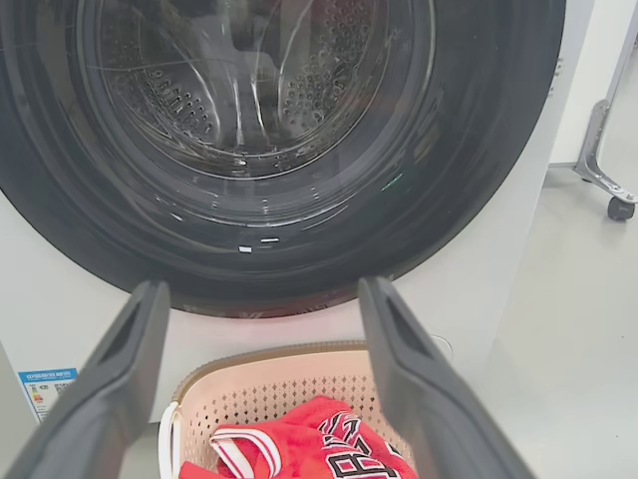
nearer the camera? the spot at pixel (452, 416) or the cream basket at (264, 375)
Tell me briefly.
The closer one is the spot at pixel (452, 416).
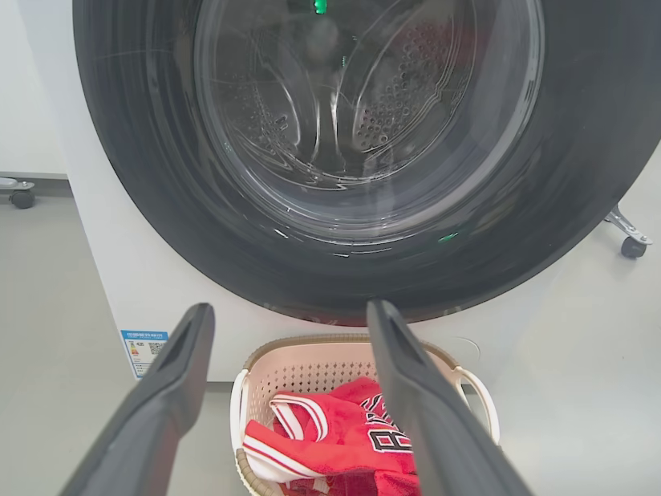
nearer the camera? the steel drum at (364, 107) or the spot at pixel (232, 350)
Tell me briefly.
The closer one is the steel drum at (364, 107).
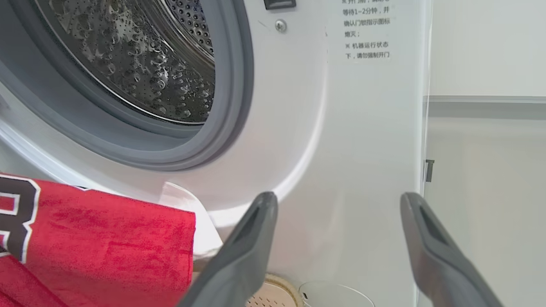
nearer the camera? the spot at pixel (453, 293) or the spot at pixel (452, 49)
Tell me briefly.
The closer one is the spot at pixel (453, 293).
